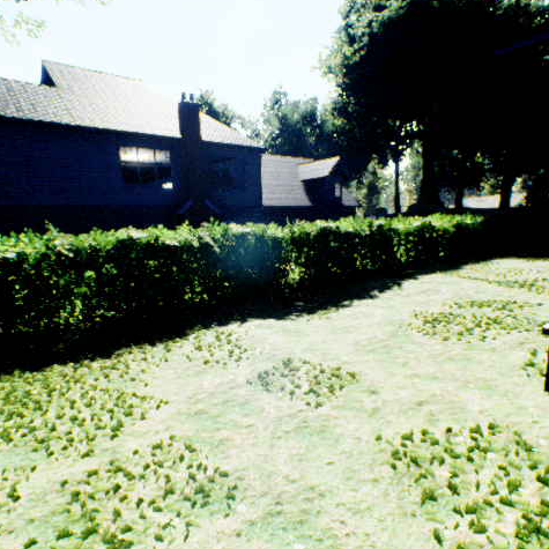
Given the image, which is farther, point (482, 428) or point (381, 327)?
point (381, 327)

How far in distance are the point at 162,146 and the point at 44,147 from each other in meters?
5.61

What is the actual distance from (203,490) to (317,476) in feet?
3.58

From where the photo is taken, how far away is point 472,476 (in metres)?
3.42

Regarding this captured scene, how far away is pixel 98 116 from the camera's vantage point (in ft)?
59.5

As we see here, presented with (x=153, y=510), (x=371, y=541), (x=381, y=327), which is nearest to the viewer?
(x=371, y=541)

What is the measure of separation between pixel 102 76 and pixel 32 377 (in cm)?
2138

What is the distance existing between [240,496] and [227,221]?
20393 mm

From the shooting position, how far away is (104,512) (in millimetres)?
3036

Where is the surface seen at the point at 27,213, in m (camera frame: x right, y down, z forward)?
(-10.73, -2.62, 15.73)

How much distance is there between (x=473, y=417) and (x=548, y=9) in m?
48.4

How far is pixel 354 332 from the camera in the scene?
8773 millimetres

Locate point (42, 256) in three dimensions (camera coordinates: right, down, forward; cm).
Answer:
(-520, -40, 805)

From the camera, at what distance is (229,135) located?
909 inches

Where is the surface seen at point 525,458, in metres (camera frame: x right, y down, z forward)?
(2.49, 1.84, 3.69)

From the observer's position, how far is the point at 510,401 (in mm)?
5022

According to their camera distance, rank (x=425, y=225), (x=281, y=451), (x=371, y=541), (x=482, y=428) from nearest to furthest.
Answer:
(x=371, y=541), (x=281, y=451), (x=482, y=428), (x=425, y=225)

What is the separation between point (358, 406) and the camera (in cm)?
482

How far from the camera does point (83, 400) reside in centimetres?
521

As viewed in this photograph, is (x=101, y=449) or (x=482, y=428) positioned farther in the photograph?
(x=482, y=428)

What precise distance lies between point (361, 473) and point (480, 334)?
5.92 metres

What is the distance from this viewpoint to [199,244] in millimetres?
10533
